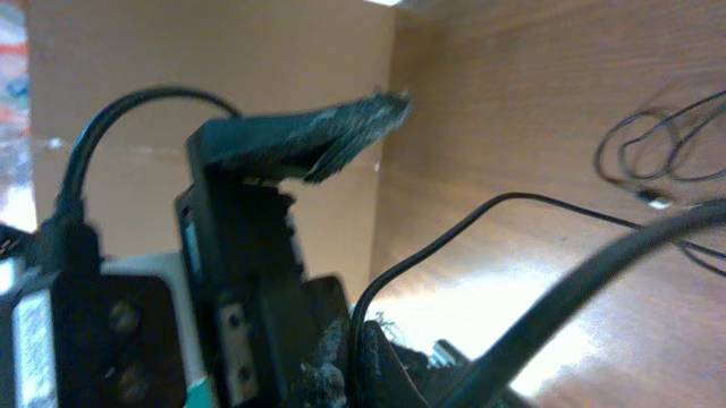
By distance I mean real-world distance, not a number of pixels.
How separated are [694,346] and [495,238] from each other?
0.289m

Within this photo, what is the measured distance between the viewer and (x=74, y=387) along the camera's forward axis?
86 millimetres

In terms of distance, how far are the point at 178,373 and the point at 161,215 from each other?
82.7cm

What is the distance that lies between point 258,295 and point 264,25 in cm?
84.7

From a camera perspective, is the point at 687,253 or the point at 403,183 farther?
the point at 403,183

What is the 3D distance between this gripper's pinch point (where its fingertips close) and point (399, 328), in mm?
868

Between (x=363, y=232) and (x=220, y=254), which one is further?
(x=363, y=232)

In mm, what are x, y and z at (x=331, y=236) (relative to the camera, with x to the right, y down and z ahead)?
(-77, 91, 1013)

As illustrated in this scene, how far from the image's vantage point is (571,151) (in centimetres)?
49.7

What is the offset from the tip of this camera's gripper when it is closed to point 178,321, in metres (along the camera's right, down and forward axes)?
(-0.062, 0.006, 0.032)

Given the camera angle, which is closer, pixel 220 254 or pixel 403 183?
pixel 220 254

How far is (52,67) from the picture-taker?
2.356ft

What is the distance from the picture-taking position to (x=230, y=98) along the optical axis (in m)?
0.847

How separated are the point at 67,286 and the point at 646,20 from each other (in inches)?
22.09

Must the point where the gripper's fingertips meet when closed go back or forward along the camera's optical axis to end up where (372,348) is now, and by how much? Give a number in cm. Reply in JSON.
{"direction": "back", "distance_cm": 2.0}

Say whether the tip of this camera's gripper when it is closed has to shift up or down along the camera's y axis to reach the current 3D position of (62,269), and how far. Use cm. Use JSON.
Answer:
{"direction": "up", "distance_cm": 1.8}

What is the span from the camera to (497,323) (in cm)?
61.8

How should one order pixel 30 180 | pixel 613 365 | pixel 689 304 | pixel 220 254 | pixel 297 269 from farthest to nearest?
1. pixel 30 180
2. pixel 613 365
3. pixel 689 304
4. pixel 297 269
5. pixel 220 254

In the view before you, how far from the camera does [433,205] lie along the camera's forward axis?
30.89 inches

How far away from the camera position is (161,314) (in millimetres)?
121

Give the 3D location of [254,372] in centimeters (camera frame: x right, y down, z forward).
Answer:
(-4.0, 6.5, 14.1)

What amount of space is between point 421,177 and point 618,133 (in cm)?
42.9

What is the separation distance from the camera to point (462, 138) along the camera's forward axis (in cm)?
70.5

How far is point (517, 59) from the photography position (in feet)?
1.909

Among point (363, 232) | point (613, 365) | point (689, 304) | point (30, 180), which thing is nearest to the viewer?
point (689, 304)

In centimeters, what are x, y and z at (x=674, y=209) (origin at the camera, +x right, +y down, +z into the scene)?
(33.4, 0.6, 38.7)

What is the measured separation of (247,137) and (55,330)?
0.267 feet
